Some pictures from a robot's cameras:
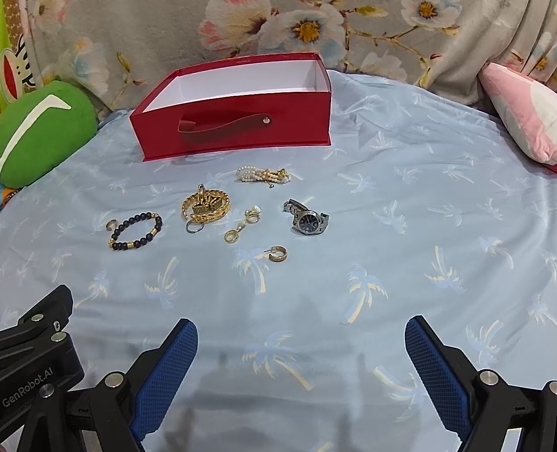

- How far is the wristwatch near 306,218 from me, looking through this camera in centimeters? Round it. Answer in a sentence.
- The z-distance from the camera to the wristwatch near 306,218 is 27cm.
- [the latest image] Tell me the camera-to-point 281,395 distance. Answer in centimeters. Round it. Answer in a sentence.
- Seen from the camera, point 281,395 lies at a depth of 16cm.
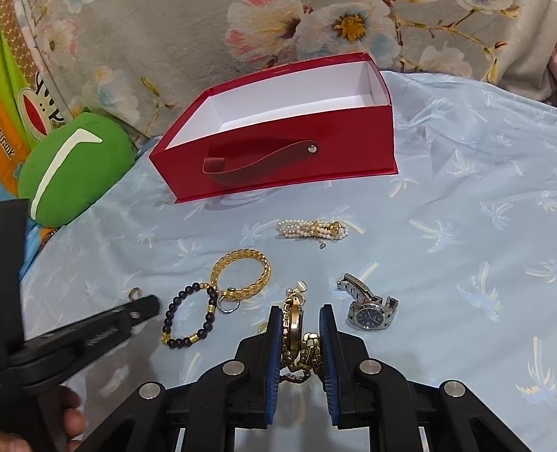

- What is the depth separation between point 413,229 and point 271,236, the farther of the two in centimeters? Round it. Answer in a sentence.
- Measured from the camera, point 271,236 sits behind point 413,229 by 5cm.
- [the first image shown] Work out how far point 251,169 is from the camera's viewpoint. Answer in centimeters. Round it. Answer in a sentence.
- From the lens, point 251,169 is about 35cm away.
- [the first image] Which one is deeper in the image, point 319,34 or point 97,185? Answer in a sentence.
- Between point 97,185 and point 319,34, the one lying at greater depth is point 319,34.
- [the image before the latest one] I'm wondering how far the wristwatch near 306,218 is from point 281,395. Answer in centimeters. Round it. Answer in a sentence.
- The straight-line distance between point 281,395 and the wristwatch near 306,218 is 17cm.
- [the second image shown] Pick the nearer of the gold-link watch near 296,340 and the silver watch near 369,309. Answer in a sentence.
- Of the gold-link watch near 296,340 and the silver watch near 369,309, the shallower in depth is the gold-link watch.
